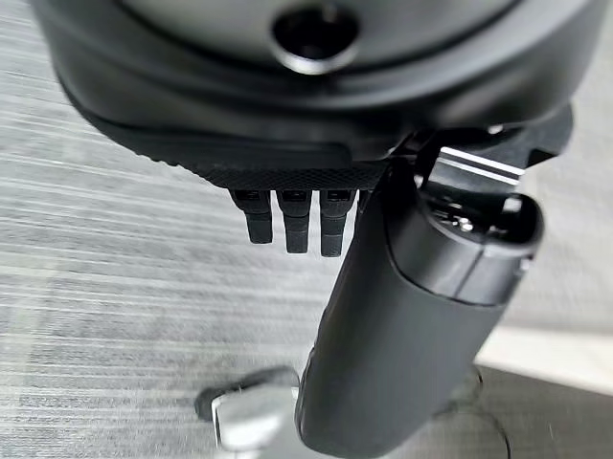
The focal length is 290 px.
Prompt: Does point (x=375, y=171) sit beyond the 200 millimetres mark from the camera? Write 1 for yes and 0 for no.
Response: 0

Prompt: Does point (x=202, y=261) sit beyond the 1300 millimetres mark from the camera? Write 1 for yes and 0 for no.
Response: 0

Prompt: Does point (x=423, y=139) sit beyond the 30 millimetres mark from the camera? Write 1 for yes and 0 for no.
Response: 1

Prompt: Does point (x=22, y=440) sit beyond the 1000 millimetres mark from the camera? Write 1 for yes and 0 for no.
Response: 0

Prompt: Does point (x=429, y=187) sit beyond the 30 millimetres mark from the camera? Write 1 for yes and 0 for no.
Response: 1

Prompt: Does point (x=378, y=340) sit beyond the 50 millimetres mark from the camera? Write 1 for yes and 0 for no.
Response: 1

